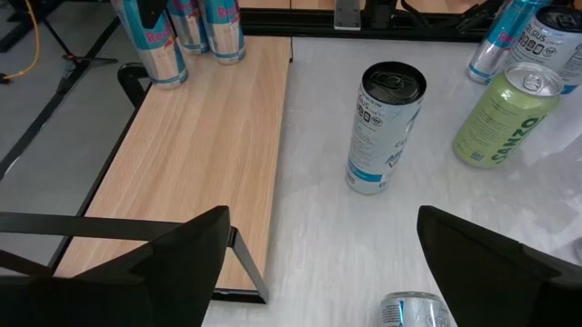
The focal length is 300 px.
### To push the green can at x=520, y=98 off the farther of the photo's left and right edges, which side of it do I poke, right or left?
right

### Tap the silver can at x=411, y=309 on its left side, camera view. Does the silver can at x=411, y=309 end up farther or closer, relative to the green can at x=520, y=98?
closer

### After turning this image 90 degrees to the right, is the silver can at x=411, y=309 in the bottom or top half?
bottom

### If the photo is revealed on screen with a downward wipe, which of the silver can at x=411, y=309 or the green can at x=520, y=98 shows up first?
the green can

